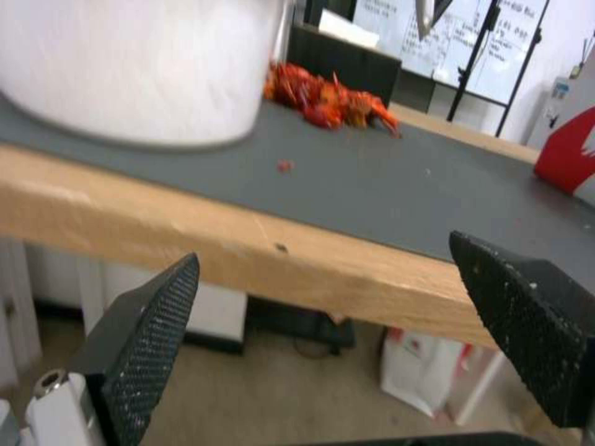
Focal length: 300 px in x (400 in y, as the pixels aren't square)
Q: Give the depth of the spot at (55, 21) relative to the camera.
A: It's about 0.152 meters away.
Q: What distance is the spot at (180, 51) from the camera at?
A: I'd say 0.170 meters.
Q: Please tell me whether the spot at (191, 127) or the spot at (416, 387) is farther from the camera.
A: Farther: the spot at (416, 387)
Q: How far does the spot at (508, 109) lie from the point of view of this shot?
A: Its depth is about 2.562 meters.
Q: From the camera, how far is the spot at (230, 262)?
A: Roughly 0.151 meters.
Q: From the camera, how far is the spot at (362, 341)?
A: About 1.267 meters from the camera.
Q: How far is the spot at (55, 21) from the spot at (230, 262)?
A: Straight line: 0.129 meters.
